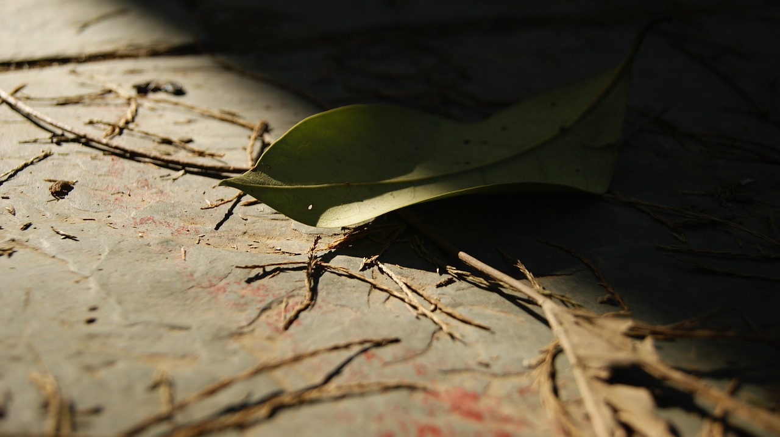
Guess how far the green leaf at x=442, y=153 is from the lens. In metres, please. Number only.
0.147

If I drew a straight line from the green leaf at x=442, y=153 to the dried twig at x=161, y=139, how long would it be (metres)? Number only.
0.062

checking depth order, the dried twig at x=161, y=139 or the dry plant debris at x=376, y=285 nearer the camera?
dry plant debris

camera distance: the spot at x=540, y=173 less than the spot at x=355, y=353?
no

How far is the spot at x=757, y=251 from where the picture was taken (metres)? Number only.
0.137

